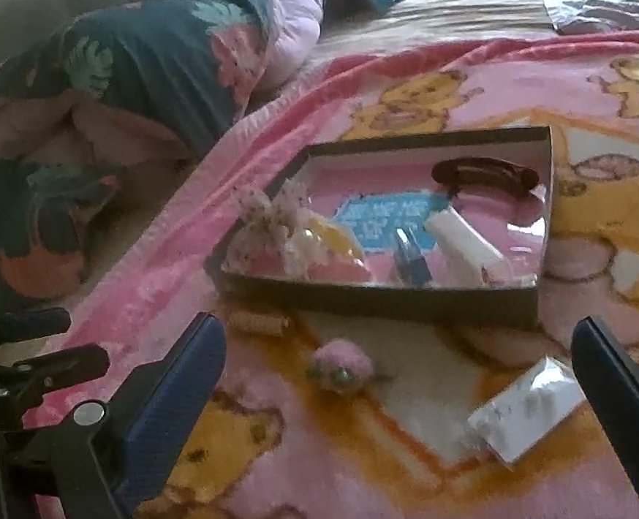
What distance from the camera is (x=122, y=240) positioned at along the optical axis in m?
0.651

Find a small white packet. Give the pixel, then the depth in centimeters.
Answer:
(526, 409), 22.6 centimeters

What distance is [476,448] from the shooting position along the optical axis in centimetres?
23.3

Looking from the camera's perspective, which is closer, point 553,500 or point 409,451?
point 553,500

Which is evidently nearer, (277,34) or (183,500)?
(183,500)

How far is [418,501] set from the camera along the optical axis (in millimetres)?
221

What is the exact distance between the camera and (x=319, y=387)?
1.026 feet

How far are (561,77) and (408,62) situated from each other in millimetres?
286

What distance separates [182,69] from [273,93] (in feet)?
1.019

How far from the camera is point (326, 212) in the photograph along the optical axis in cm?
48.6

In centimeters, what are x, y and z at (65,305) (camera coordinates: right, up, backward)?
(-36.9, -7.7, -57.2)

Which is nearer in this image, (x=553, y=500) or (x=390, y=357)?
(x=553, y=500)

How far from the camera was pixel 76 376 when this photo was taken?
0.655 ft

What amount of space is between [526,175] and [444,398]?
220mm

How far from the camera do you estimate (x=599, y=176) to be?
366 millimetres

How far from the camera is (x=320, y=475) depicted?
0.255 metres

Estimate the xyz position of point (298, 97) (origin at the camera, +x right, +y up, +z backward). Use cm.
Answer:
(-4.2, 28.3, -75.7)

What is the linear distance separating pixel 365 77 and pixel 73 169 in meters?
0.528
